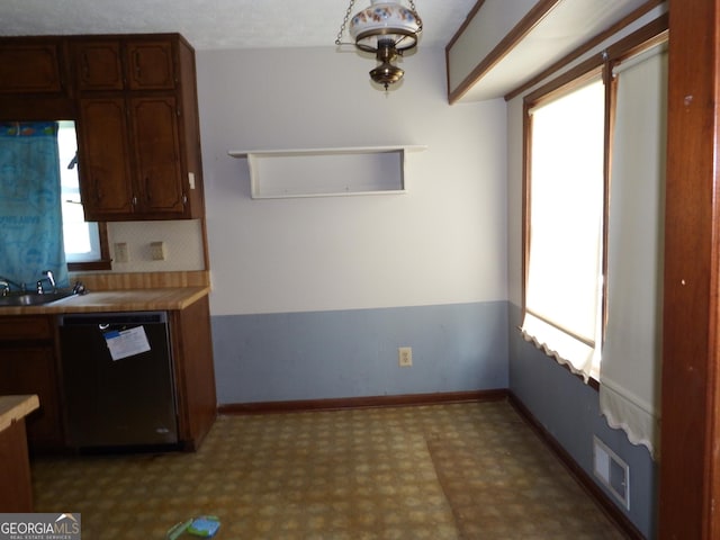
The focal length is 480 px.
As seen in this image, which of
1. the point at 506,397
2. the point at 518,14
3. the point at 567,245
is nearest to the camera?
the point at 518,14

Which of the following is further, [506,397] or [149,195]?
[506,397]

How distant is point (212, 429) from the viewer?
3072 millimetres

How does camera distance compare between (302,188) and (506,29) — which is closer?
(506,29)

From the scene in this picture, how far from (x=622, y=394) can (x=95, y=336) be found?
8.41ft

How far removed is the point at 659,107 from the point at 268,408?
278 cm

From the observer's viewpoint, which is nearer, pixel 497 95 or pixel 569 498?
pixel 569 498

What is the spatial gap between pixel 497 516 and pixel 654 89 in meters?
1.81

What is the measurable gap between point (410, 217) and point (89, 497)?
7.79 feet

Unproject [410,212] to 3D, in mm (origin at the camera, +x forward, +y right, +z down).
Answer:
(3164, 333, -385)

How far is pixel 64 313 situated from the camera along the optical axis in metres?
2.58

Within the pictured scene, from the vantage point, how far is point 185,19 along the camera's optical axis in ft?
8.36

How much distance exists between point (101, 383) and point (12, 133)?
167cm

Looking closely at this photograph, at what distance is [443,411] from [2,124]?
3.33 m

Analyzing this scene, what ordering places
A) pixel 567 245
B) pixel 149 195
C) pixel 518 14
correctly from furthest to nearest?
1. pixel 149 195
2. pixel 567 245
3. pixel 518 14

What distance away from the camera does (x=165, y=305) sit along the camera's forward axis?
255 centimetres

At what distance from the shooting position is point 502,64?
2.31 m

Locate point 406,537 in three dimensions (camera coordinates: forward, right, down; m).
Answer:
(2.01, 0.20, 1.13)

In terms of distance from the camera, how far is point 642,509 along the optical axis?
1838 mm

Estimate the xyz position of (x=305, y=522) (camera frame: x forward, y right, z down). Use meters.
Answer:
(2.13, -0.24, 1.13)

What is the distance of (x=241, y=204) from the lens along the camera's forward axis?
311 centimetres

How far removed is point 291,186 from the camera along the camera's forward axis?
3105 mm

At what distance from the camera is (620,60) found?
6.05 ft
